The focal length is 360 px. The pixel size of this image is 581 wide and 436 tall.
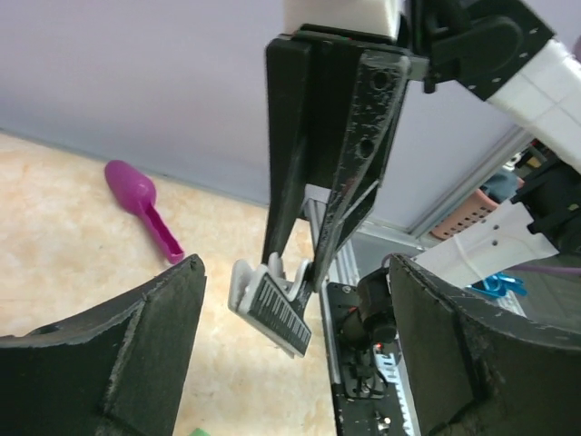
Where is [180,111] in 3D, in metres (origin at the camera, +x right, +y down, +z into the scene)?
(-0.199, -0.186, 0.612)

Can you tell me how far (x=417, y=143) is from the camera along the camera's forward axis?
0.704 meters

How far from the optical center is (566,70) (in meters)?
0.251

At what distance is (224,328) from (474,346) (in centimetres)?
47.6

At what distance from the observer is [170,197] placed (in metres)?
0.621

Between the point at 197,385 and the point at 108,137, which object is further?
the point at 108,137

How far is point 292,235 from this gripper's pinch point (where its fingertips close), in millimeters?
550

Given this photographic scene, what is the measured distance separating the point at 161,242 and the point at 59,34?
33.3 centimetres

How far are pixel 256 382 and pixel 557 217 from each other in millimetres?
412

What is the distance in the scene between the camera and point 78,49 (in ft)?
1.722

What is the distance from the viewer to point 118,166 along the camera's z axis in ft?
1.921

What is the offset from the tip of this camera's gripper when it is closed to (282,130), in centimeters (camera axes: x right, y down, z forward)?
(-0.7, -6.6, 3.8)

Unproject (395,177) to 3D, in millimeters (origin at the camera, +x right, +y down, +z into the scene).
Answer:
(215, -88, 763)

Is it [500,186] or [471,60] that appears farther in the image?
[500,186]

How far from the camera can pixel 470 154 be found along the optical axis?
0.739 meters

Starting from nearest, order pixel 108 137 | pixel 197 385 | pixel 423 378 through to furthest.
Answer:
1. pixel 423 378
2. pixel 197 385
3. pixel 108 137

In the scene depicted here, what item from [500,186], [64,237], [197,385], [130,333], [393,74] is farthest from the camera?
[500,186]

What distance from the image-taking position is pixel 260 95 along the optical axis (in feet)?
1.987

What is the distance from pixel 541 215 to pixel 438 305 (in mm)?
373

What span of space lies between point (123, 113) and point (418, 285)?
0.628 m

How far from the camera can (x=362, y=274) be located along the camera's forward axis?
717 mm

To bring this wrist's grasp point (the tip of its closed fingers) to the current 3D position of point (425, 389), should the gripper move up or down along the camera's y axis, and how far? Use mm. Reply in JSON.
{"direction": "down", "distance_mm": 31}

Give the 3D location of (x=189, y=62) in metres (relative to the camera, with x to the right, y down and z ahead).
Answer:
(-0.167, -0.246, 0.555)

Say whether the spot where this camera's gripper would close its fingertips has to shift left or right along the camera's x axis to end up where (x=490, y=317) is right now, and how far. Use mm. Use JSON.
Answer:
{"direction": "right", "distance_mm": 45}

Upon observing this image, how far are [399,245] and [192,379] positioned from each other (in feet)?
1.839

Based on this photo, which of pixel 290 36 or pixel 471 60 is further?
pixel 471 60

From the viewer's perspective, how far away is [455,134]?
69.9 centimetres
